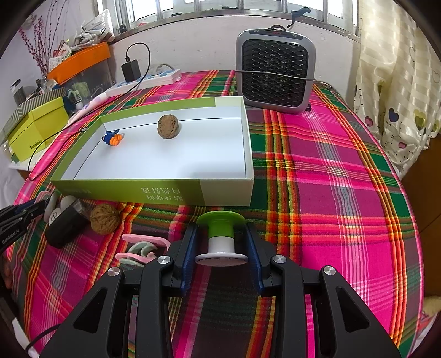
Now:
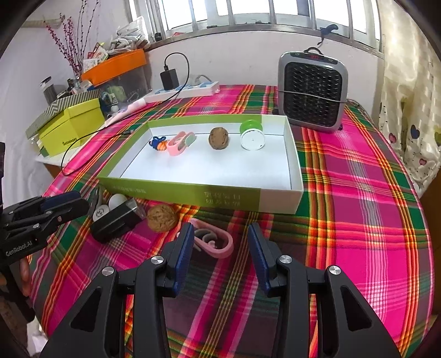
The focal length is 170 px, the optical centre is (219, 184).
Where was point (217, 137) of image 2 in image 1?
[165, 126]
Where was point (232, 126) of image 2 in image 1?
[184, 112]
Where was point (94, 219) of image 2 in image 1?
[49, 224]
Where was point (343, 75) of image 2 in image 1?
[309, 50]
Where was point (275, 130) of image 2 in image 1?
[231, 113]
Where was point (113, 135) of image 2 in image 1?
[73, 134]
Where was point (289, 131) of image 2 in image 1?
[244, 111]
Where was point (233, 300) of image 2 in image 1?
[180, 308]
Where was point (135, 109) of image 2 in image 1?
[97, 104]
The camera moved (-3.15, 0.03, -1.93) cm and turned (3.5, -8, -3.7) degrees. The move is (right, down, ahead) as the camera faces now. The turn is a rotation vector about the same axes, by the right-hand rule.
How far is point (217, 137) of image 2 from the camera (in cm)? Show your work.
Match in image 1: (165, 126)
Lens distortion: too large to triangulate
Estimated depth ≈ 22.4 cm
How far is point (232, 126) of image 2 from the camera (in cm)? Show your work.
Match in image 1: (184, 112)
Lens distortion: too large to triangulate
Estimated depth ≈ 25.2 cm
